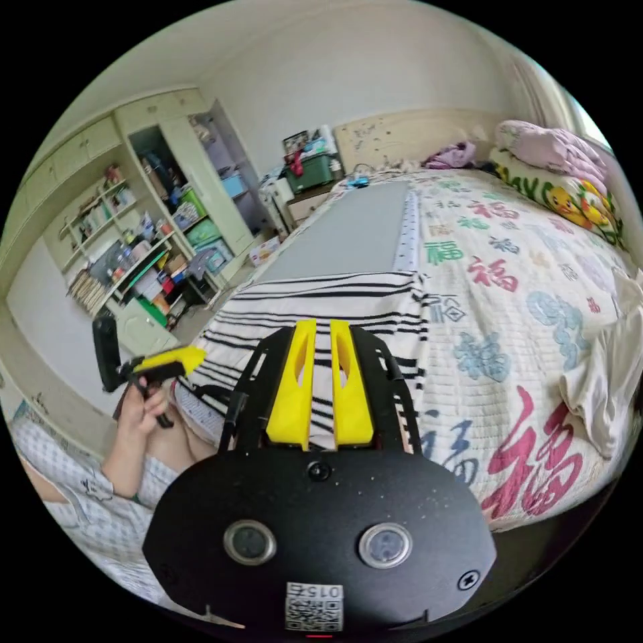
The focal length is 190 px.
1. Compute the depth of the point at (386,230) in camera coordinates. In cm, please. Answer in a sentence.
The point at (386,230) appears at a camera distance of 72.5 cm.
2. Does the point at (254,210) lie beyond 540 cm of the camera?
no
3. How far back from the lens is the point at (372,246)? In cm, please. Answer in a sentence.
In camera coordinates, the point at (372,246) has a depth of 67.5 cm.
4. Estimate the real-world distance between the point at (234,302) and the point at (386,230). In cm, please. Answer in a sentence.
The estimated distance from the point at (386,230) to the point at (234,302) is 70.3 cm.
5. which of the point at (220,225) and the point at (343,156) does the camera see from farther away
Answer in a sentence.
Checking the point at (220,225) against the point at (343,156), the farther from the camera turns out to be the point at (220,225).
6. Check whether the distance from the camera to the point at (234,302) is below 50 cm.
no
7. Give me the range from the camera to the point at (443,193). In cm, please. Answer in a sentence.
Along the camera's viewing axis, the point at (443,193) is 88.9 cm out.
